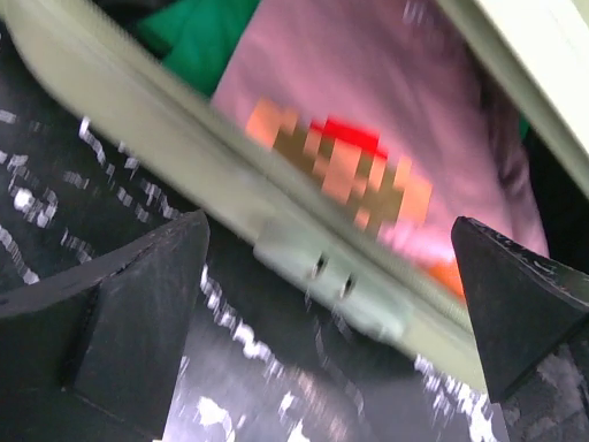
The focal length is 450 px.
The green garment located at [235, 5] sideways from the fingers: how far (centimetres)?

5.5cm left

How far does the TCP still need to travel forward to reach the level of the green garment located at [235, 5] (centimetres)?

about 14.2cm

